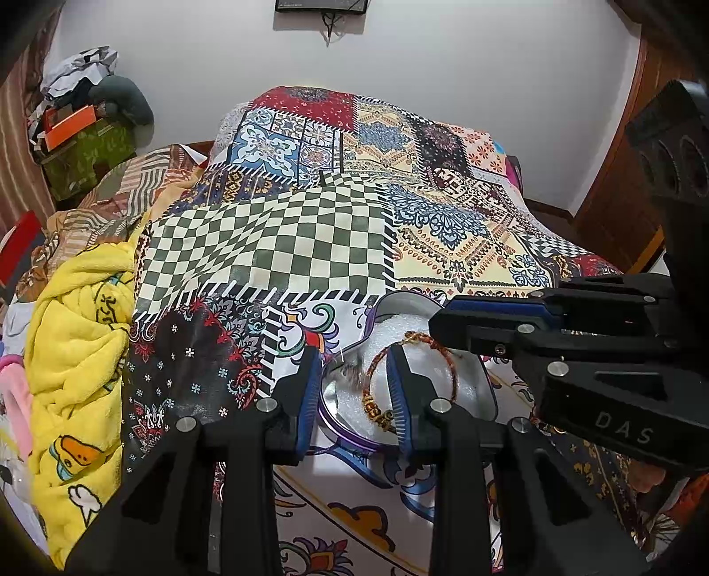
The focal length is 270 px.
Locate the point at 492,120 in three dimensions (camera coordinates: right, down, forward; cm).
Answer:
(78.2, -94.4, 120.0)

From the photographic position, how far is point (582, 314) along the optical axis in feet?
0.31

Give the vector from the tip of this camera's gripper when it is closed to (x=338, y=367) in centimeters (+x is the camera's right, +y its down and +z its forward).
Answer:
(-0.9, 0.9, 1.0)

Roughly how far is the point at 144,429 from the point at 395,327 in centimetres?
22.4

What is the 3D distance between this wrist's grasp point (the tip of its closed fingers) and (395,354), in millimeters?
26

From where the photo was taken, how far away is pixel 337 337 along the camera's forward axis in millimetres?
172

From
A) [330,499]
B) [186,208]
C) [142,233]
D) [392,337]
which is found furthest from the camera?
[186,208]

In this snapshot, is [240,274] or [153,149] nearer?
[240,274]

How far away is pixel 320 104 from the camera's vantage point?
0.52m

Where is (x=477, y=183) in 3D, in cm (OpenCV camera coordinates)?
(28.0, -23.4, 55.0)

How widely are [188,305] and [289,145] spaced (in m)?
0.40

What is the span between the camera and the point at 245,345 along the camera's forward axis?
0.16 m

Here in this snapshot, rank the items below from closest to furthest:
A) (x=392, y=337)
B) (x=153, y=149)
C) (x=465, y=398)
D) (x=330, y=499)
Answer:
(x=330, y=499) < (x=465, y=398) < (x=392, y=337) < (x=153, y=149)

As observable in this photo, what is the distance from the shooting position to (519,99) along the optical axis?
1071mm

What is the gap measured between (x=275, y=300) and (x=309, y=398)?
0.11m

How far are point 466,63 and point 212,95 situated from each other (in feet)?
4.25

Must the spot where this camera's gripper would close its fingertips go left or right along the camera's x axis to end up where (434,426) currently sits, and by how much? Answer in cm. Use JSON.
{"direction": "right", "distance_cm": 2.3}

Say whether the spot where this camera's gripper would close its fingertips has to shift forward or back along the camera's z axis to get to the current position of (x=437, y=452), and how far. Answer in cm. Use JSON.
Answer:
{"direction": "back", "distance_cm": 6.8}

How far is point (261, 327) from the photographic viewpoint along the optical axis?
0.17 metres

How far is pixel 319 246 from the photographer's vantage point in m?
0.21

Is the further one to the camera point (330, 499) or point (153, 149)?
point (153, 149)

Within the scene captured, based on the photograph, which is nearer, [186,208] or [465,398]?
[465,398]

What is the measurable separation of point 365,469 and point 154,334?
7.19 inches

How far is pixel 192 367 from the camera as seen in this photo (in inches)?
5.91

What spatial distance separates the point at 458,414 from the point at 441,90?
4.957ft

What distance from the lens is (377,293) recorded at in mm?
200

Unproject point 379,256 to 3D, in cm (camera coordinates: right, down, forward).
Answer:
(2.0, -2.4, 22.1)
